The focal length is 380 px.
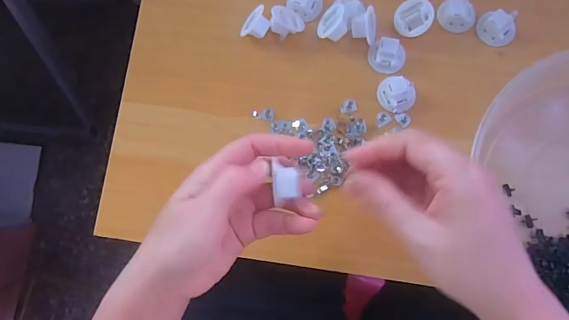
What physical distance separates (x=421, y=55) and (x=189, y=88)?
0.218 metres

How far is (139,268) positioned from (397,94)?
0.803 feet

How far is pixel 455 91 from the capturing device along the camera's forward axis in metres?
0.346

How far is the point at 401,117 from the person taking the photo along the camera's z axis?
1.100 feet

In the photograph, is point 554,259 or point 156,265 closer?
point 156,265

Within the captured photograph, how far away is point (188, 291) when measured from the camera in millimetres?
240

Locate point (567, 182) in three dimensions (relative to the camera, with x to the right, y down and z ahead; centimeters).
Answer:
(23.5, 1.9, 32.6)

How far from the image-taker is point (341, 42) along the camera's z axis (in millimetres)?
348

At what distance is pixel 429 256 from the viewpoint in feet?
0.702

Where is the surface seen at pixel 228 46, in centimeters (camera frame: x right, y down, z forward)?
(-5.4, -11.0, 35.7)

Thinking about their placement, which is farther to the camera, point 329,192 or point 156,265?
point 329,192

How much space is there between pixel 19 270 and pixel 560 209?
0.918 metres

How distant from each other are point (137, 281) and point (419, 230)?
16.7 cm

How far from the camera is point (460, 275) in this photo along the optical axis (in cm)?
20.8

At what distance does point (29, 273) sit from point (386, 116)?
85.3cm

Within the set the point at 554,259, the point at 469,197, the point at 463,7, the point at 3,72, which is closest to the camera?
the point at 469,197

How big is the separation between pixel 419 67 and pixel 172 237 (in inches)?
10.46

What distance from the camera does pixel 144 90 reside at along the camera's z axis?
0.343 meters

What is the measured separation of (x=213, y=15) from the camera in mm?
365

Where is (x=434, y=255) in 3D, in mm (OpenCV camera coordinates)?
(82, 52, 213)

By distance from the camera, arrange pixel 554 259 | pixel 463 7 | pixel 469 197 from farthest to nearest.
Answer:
pixel 463 7 > pixel 554 259 > pixel 469 197

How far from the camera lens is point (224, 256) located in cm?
25.4
